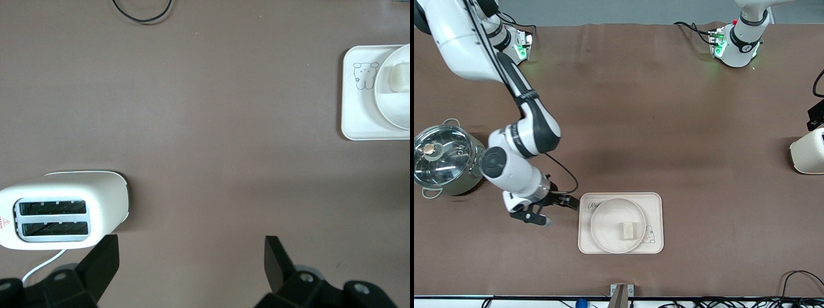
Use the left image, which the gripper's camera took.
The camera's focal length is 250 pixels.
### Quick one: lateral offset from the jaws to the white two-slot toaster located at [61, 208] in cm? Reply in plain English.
The left-right offset of the white two-slot toaster located at [61, 208] with respect to the end effector is 28.4 centimetres left.

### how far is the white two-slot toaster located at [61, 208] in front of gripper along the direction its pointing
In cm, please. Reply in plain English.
The approach depth from the fingertips to the white two-slot toaster located at [61, 208] is about 32.7 centimetres.

